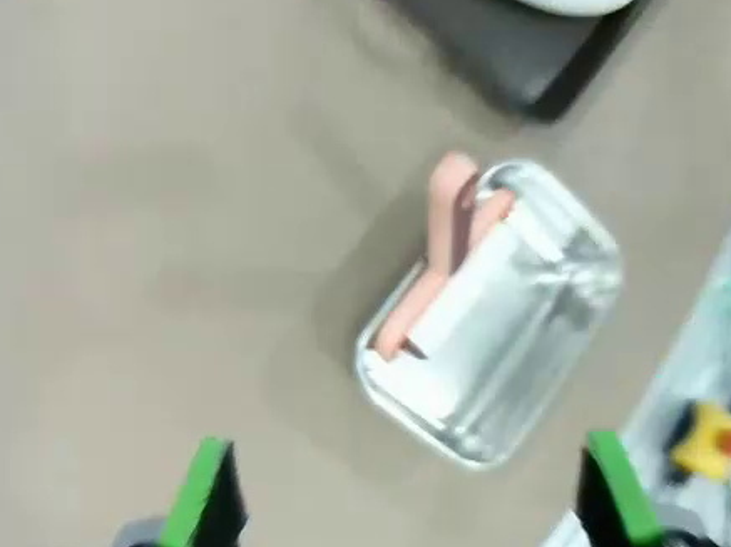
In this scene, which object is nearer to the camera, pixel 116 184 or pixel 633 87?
pixel 116 184

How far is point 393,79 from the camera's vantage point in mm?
421

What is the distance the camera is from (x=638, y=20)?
1.594 ft

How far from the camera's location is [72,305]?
0.358 meters

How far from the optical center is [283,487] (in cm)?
39.2

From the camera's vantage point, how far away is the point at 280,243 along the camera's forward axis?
395mm

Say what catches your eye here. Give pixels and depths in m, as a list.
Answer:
- table (119,204): 0.368 m
- pan (494,323): 0.434 m

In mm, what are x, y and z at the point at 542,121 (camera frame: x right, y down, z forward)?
(132, -115, 433)

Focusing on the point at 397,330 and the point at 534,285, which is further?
the point at 534,285

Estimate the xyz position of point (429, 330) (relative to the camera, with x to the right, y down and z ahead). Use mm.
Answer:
(39, 35, 371)

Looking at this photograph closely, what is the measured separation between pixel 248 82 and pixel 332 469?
26.8 cm

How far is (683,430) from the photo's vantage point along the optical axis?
2.162 ft

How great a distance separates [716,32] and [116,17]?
55.8 centimetres

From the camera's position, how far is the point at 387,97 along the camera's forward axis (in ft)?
1.374

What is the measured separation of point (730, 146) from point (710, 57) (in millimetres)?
93

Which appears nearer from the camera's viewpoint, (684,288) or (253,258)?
(253,258)

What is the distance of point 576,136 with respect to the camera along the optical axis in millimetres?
461

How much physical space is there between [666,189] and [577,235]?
5.55 inches
